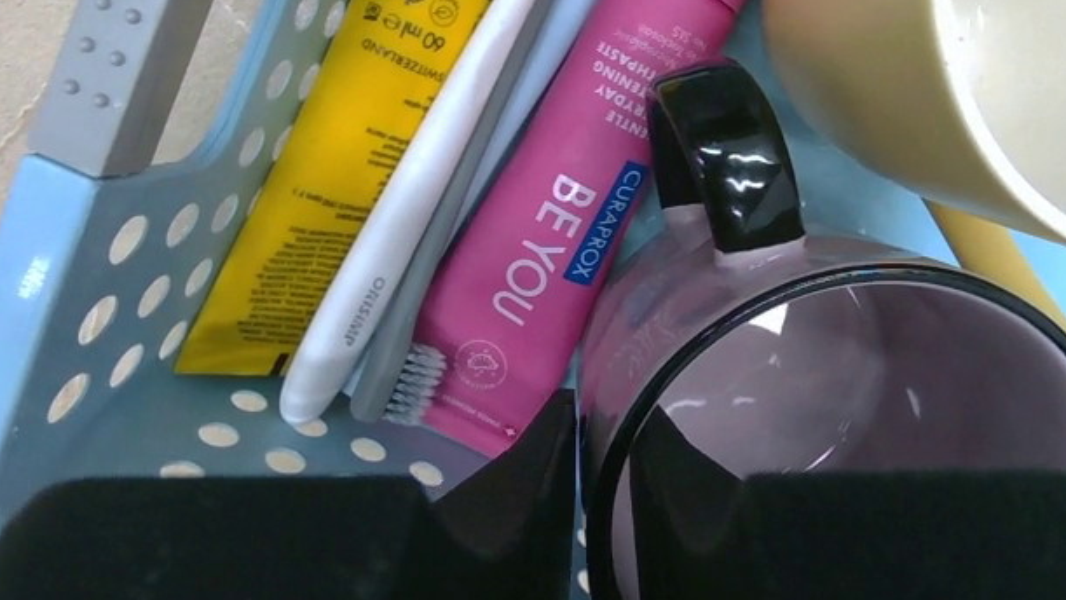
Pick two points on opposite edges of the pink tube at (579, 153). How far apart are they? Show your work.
True size ≈ 2.9 cm
Opposite edges: (528, 128), (644, 185)
Size in pixels = √((644 - 528)² + (185 - 128)²) = 129 px
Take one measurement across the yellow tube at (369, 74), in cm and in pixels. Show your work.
True size ≈ 2.3 cm
Opposite edges: (327, 55), (430, 103)
Size in pixels = √((430 - 327)² + (103 - 55)²) = 114 px
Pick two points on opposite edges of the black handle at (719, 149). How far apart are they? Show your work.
True size ≈ 2.9 cm
Opposite edges: (701, 68), (742, 251)
Size in pixels = √((742 - 701)² + (251 - 68)²) = 188 px
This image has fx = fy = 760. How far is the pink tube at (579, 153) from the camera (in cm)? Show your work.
Depth = focal length × true size / size in pixels = 760 × 2.9 / 129 = 17.1 cm
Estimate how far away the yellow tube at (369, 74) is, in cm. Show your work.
Depth = focal length × true size / size in pixels = 760 × 2.3 / 114 = 15.3 cm
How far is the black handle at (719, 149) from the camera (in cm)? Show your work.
Depth = focal length × true size / size in pixels = 760 × 2.9 / 188 = 11.7 cm
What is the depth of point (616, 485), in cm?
11.0
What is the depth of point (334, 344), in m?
0.168
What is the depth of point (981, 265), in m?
0.162
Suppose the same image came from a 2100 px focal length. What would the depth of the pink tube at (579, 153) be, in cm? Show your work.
Depth = focal length × true size / size in pixels = 2100 × 2.9 / 129 = 47.2 cm
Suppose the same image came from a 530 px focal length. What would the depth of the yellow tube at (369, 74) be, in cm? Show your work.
Depth = focal length × true size / size in pixels = 530 × 2.3 / 114 = 10.7 cm
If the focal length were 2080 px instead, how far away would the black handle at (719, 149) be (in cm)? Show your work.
Depth = focal length × true size / size in pixels = 2080 × 2.9 / 188 = 32.1 cm
